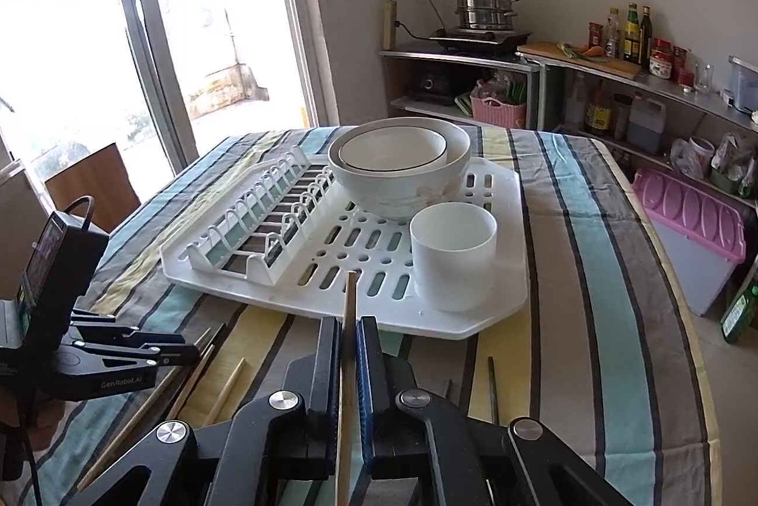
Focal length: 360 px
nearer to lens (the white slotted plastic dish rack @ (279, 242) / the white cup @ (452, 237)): the white cup
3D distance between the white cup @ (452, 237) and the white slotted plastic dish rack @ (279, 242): 17.6 cm
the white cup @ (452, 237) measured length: 9.0 cm
